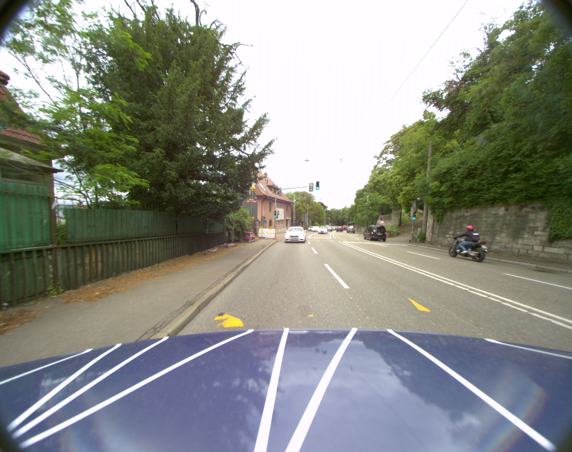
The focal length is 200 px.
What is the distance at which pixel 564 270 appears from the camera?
7.49 m

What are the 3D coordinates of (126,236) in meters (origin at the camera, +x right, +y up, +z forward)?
(-4.36, -0.22, 5.46)

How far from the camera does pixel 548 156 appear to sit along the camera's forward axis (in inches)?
347

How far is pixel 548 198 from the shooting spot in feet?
30.5

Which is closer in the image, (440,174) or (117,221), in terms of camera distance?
(117,221)

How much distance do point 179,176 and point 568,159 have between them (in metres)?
14.6

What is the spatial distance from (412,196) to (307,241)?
17464 millimetres

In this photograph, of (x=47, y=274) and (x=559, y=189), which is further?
(x=559, y=189)

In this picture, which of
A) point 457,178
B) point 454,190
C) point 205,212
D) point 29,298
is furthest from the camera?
point 454,190

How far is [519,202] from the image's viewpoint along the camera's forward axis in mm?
10343

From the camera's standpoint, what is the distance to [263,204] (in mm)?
28204

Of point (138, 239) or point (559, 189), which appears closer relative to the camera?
point (138, 239)

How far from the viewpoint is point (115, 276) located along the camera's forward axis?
16.7 ft

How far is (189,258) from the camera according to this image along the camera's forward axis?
28.8 ft

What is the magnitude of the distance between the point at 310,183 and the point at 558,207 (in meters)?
17.0

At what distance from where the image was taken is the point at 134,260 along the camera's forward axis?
5690 millimetres

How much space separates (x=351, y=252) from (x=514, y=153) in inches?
365

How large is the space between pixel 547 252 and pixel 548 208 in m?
2.00

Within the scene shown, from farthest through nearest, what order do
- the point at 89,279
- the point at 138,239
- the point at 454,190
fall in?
the point at 454,190 > the point at 138,239 > the point at 89,279

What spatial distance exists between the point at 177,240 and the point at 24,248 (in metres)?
4.44

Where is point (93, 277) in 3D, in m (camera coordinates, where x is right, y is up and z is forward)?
(-4.33, -1.11, 4.48)

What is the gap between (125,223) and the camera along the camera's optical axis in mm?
5365

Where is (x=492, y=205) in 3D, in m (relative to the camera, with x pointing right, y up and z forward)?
(12.31, 1.38, 12.05)
